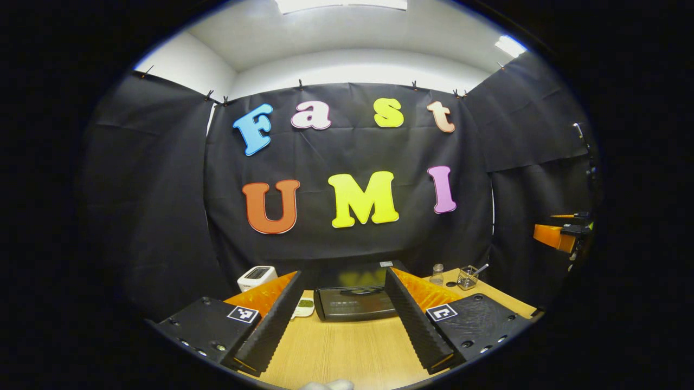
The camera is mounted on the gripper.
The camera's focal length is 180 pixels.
> Camera-to-surface at 437,260 range?
approx. 82.5 cm
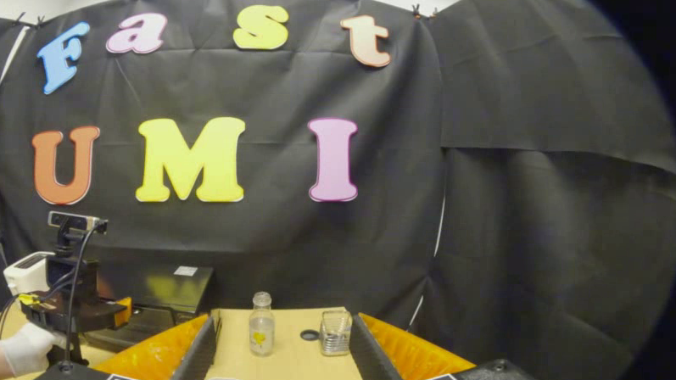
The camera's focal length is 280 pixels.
> Camera-to-surface at 155,183 range?
approx. 71.7 cm
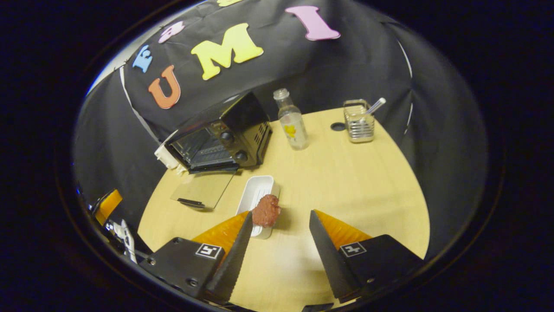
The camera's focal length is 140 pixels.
> Camera-to-surface at 314,127 range?
approx. 46.9 cm
